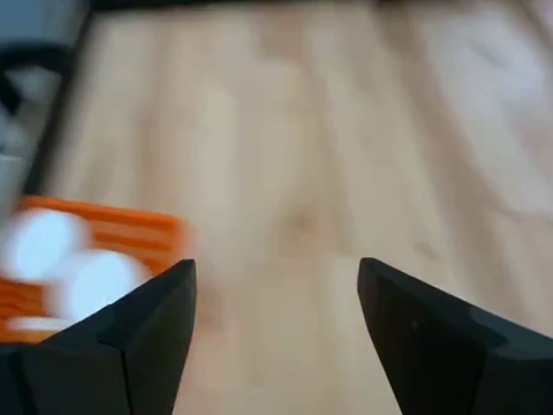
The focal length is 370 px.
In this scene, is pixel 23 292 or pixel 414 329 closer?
pixel 414 329

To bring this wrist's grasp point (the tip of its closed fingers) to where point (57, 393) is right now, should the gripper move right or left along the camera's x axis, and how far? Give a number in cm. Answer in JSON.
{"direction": "left", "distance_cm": 2.7}

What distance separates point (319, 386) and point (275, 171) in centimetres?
16.3

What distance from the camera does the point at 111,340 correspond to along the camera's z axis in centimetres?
5.9

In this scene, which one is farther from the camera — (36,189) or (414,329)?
(36,189)

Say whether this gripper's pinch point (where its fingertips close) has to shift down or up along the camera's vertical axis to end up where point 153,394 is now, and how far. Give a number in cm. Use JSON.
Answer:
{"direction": "down", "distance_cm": 1.7}

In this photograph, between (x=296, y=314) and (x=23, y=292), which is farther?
(x=296, y=314)

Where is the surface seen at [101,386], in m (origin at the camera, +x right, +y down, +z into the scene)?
(-0.025, 0.026, 0.051)

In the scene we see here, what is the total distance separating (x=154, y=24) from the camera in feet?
1.356

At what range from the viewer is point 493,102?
0.349 m

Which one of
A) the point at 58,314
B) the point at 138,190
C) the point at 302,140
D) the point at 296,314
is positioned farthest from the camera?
the point at 302,140

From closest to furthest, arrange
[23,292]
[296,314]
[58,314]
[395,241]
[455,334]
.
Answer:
1. [455,334]
2. [58,314]
3. [23,292]
4. [296,314]
5. [395,241]

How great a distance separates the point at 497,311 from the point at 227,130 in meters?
0.245

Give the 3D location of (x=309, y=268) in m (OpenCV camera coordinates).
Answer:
(0.023, 0.043, 0.266)

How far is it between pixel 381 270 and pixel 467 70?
34.7 cm

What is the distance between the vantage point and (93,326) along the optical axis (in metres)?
0.064

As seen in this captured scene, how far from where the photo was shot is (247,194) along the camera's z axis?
297 mm

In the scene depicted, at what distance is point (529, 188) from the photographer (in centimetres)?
30.2

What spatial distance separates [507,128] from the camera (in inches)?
13.13

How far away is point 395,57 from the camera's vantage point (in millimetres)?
381

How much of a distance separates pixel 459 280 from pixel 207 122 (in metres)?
0.238

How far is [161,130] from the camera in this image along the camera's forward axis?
0.332 metres

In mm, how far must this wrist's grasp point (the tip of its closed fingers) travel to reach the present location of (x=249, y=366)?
146

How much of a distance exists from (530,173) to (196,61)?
0.317 m

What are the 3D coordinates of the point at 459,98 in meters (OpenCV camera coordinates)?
(0.165, -0.099, 0.351)

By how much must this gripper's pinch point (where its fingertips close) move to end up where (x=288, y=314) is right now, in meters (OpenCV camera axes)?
(0.006, 0.051, 0.139)

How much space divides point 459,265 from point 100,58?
0.391 metres
